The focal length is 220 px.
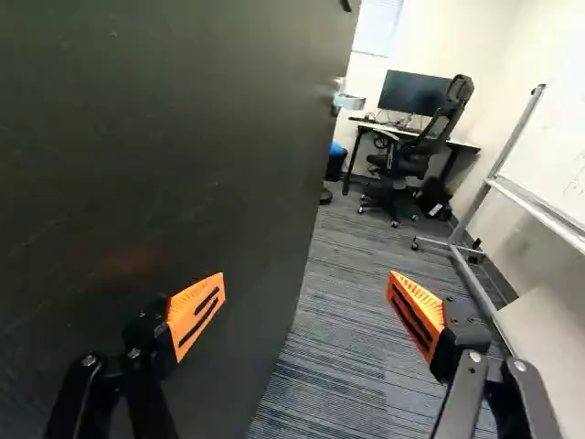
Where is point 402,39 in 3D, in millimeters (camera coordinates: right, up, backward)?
(1078, 2007, -2256)

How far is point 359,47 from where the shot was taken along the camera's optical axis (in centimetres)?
236.6

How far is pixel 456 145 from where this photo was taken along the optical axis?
2.163m

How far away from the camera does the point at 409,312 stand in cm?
14.5

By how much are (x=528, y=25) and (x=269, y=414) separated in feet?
11.227

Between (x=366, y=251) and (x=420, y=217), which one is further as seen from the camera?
(x=420, y=217)

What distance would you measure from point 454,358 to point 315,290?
1237 millimetres

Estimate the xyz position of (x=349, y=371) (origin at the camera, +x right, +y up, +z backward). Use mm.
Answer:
(213, -620, -939)

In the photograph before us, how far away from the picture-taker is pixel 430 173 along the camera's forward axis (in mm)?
2726

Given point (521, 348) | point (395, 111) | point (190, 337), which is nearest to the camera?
point (190, 337)

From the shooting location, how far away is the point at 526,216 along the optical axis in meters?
1.430

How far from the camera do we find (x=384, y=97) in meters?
2.317

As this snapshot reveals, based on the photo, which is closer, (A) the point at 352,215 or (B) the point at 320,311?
(B) the point at 320,311

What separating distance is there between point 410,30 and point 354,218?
2.052 m

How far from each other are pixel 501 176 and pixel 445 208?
1.095 meters

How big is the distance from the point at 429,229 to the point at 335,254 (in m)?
1.186

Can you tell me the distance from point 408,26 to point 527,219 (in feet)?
7.269

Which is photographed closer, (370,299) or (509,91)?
(370,299)

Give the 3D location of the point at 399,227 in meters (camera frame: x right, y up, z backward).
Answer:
(0.968, 0.022, -2.119)

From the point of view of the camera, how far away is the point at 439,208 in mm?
2322

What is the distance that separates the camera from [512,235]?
1.516 meters

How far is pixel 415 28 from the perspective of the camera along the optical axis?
2194mm

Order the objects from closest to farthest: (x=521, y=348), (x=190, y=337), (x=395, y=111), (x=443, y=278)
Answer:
(x=190, y=337) < (x=521, y=348) < (x=443, y=278) < (x=395, y=111)
